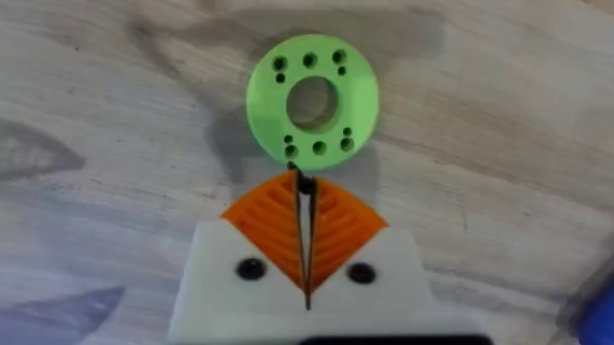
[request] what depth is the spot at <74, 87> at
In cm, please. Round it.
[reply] 25 cm
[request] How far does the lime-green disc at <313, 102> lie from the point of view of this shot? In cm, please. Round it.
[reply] 27 cm
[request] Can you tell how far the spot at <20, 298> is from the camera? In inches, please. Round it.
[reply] 11 in
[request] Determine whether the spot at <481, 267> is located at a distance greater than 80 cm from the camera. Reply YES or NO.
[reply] NO
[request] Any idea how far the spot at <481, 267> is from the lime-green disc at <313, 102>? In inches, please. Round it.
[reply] 8 in
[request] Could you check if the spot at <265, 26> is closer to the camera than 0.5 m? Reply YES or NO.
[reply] YES
